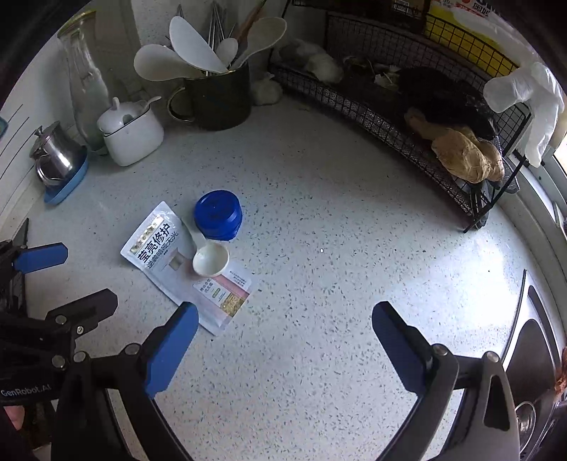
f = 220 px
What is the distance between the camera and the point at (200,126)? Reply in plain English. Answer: The point at (200,126) is at a depth of 0.279m.
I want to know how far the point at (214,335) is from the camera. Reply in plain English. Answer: The distance from the camera to the point at (214,335) is 0.152m.
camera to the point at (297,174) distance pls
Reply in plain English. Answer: From the lens, the point at (297,174) is about 0.232m away.
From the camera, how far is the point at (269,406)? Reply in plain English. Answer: The range from the camera to the point at (269,406) is 0.127m.
